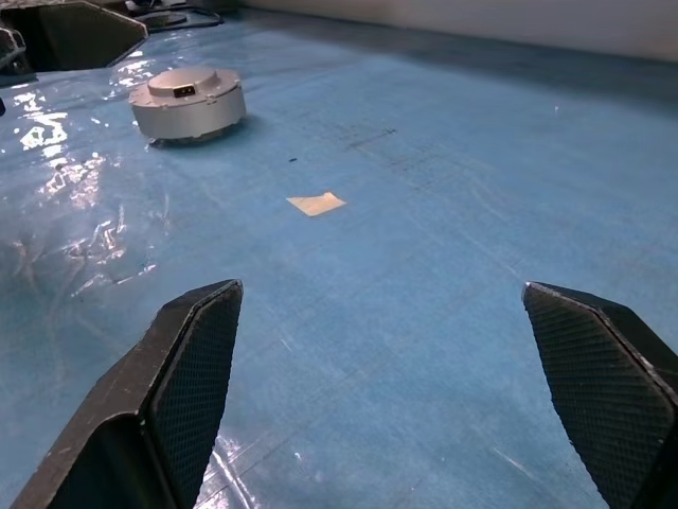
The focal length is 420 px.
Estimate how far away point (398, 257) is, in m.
0.214
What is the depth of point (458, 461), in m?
0.132
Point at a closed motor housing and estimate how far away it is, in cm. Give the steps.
Position in the image: (189, 103)
Edge pixels: (134, 115), (243, 93)
Span in the image = sqrt((243 - 134)^2 + (115 - 93)^2) = 111 px
Actual span: about 8.8 cm
Distance = focal length * actual span / span in the image = 420 * 8.8 / 111 = 33.3 cm
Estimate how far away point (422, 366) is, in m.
0.161
